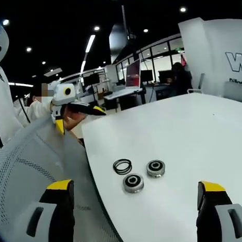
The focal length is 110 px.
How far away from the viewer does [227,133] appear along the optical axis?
245 mm

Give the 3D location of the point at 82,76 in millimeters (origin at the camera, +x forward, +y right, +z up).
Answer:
(4462, -1761, 2016)

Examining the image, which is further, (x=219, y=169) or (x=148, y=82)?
(x=148, y=82)

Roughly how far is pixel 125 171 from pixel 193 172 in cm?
15.6

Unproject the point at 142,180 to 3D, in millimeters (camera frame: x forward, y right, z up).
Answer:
(185, 40, -115)

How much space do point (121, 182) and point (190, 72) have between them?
2506 millimetres

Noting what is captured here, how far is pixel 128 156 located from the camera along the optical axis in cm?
28.7

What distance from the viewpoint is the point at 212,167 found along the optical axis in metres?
0.166

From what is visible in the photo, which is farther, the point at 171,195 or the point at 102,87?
the point at 102,87

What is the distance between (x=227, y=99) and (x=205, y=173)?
0.867 m

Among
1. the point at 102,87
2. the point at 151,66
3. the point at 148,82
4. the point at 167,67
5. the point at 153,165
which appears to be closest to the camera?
the point at 153,165

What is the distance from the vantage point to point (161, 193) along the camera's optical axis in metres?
0.162

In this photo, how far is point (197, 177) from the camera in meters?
0.162

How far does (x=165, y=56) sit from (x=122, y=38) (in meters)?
3.105

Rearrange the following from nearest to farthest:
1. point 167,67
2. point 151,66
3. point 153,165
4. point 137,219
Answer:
point 137,219
point 153,165
point 167,67
point 151,66

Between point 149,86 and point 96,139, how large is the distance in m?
1.815

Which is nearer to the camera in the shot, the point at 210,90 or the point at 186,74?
the point at 210,90

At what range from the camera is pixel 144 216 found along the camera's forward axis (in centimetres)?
12.6

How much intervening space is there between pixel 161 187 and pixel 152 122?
0.314 metres

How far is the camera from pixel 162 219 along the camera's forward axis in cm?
11.1

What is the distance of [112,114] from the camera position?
68.6 centimetres

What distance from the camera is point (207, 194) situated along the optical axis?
5.7cm

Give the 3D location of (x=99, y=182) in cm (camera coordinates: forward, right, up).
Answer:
(22.1, -5.5, -13.9)
